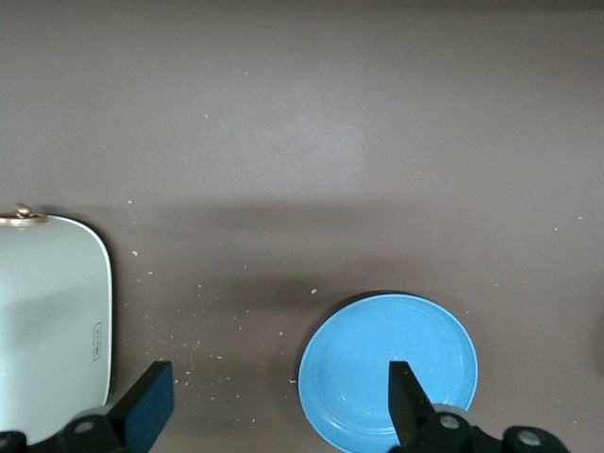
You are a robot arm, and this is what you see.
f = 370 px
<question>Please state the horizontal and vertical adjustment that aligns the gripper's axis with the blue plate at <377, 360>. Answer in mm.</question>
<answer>right 92 mm, down 107 mm</answer>
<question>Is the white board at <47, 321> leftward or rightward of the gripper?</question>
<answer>left</answer>
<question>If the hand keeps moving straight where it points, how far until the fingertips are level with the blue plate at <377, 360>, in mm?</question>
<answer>242 mm</answer>
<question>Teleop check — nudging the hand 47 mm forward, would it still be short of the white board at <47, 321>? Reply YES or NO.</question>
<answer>YES</answer>
